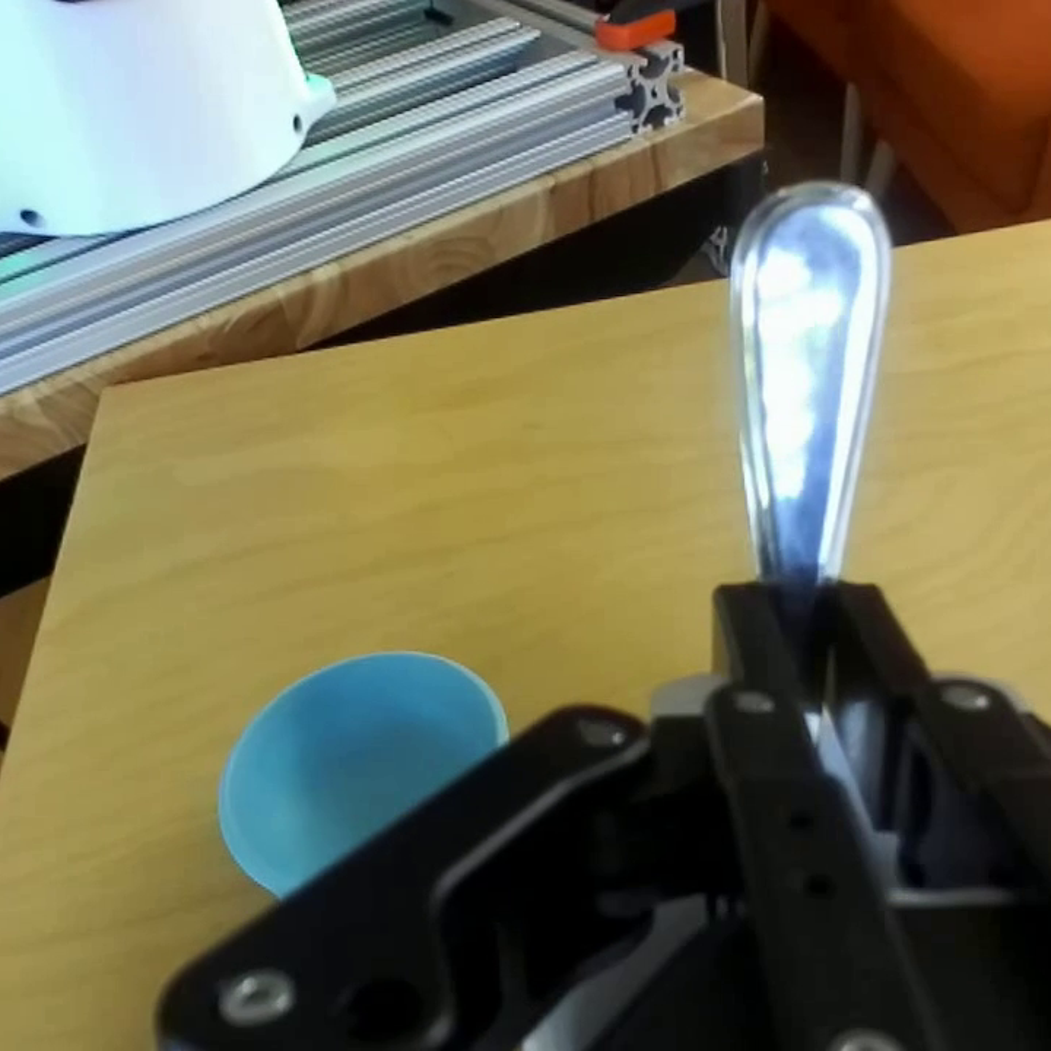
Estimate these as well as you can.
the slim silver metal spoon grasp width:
2.0 centimeters
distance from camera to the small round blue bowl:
28.2 centimeters
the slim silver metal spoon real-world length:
6.0 centimeters
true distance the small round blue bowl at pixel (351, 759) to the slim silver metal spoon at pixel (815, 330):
18.2 centimeters
